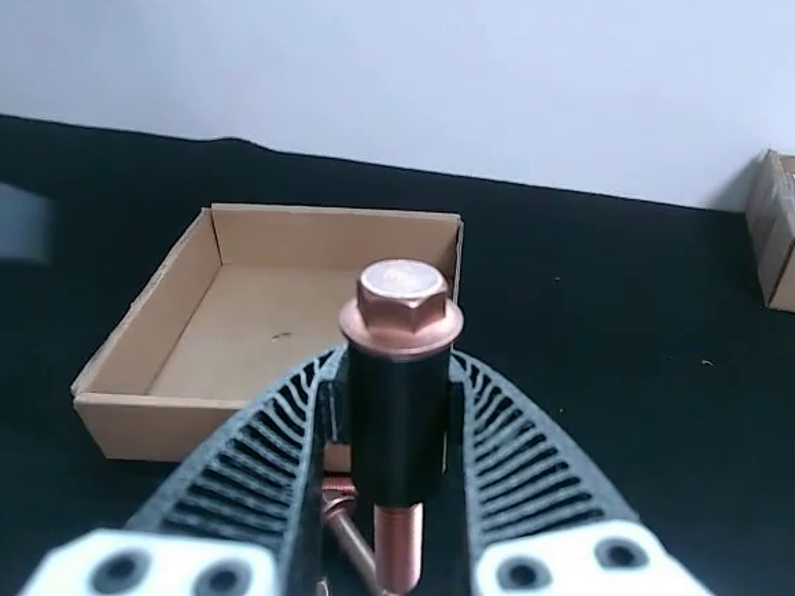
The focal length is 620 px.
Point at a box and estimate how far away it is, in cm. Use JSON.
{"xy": [245, 300], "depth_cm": 37.2}
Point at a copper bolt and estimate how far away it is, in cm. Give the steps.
Position in the image: (397, 526)
Edges: (375, 549), (420, 549)
Size in pixels = 420 - 375 = 45 px
True size ≈ 1.0 cm
Distance = focal length * true size / size in pixels = 620 * 1.0 / 45 = 13.8 cm
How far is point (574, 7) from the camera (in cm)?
40.8
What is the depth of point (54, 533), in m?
0.256
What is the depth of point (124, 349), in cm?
29.7
